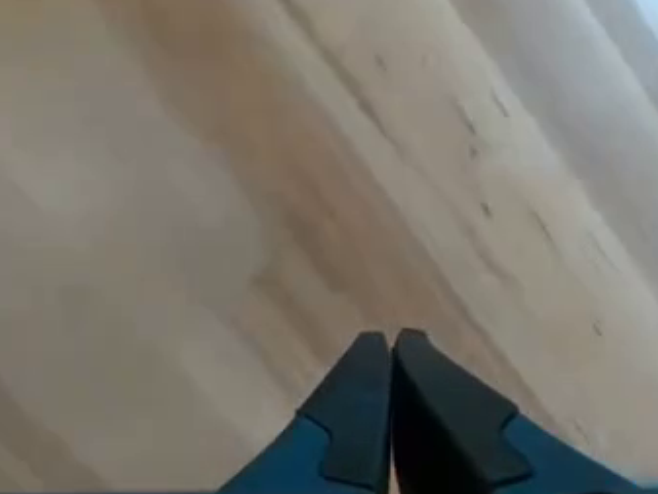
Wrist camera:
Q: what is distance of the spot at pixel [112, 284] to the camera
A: approximately 167 mm
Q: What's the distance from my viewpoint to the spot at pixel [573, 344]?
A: approximately 209 mm
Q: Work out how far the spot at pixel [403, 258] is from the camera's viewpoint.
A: approximately 192 mm
